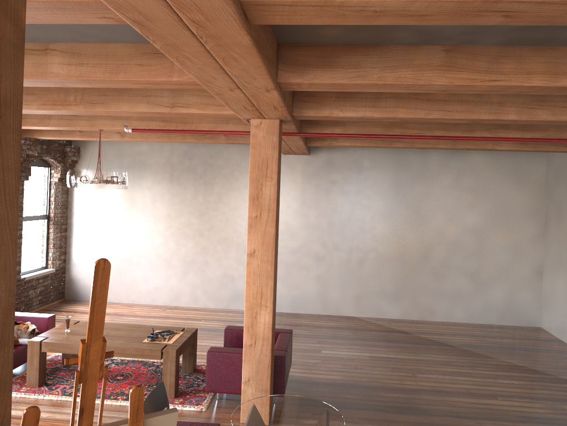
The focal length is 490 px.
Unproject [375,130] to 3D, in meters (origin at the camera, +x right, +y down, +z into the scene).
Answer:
(1.17, -0.76, 6.29)

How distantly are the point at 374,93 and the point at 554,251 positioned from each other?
232 inches

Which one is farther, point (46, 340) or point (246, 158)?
point (246, 158)

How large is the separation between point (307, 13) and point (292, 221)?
299 inches

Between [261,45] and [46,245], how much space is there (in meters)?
8.47

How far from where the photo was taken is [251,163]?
4.95m

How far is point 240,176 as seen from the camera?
382 inches

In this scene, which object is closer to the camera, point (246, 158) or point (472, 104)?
point (472, 104)

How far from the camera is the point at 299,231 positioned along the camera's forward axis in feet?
31.5

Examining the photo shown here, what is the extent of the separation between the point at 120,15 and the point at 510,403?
5849 mm

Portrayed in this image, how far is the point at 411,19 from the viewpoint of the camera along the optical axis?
7.00ft

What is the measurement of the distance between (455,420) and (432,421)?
0.25 m

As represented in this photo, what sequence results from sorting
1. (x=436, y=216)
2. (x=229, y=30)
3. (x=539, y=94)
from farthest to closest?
(x=436, y=216) > (x=539, y=94) > (x=229, y=30)

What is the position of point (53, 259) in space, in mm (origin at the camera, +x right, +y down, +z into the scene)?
(-4526, 1359, 9673)

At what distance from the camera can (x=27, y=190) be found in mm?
9000

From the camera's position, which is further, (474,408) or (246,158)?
(246,158)

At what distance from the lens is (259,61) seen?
277 cm

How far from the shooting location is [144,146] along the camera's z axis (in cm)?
989

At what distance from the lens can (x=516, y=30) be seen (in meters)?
3.01

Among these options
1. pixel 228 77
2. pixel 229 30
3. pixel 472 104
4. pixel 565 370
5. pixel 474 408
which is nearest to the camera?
pixel 229 30

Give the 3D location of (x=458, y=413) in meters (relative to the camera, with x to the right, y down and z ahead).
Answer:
(1.92, 2.44, 5.37)

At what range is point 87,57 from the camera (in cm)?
359

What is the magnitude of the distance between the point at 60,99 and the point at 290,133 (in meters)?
2.52
